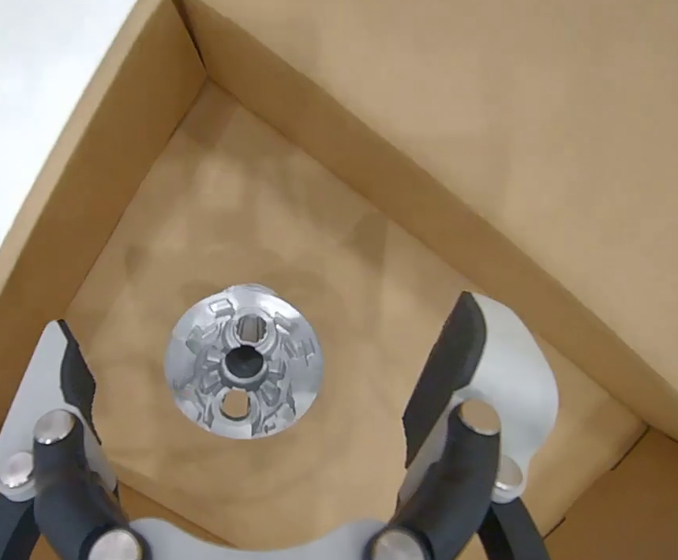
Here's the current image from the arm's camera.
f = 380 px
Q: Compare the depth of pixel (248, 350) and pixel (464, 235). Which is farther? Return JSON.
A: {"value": "pixel (464, 235)"}
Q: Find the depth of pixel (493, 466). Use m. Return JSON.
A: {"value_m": 0.074}
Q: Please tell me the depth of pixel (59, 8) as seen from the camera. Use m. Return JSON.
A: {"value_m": 0.153}
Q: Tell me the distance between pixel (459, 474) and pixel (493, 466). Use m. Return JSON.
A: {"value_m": 0.007}
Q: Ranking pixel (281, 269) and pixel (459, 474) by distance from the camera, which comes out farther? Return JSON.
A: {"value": "pixel (281, 269)"}
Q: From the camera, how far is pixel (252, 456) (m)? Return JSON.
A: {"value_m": 0.208}
